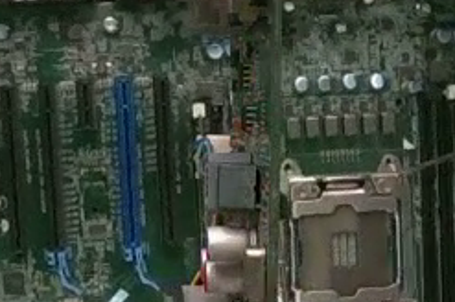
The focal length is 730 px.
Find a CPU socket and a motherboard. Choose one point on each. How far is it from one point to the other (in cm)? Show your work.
CPU socket: at (349, 218), depth ≈ 39.8 cm
Motherboard: at (94, 139), depth ≈ 39.3 cm
Gap across the image ≈ 14.5 cm
Depth gap = 39.8 - 39.3 = 0.5 cm
Total distance = √(gap across the image² + depth gap²) = √(14.5² + 0.5²) = 14.5 cm
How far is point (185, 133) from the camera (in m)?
0.394
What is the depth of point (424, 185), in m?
0.399
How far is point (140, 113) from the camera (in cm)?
39.2
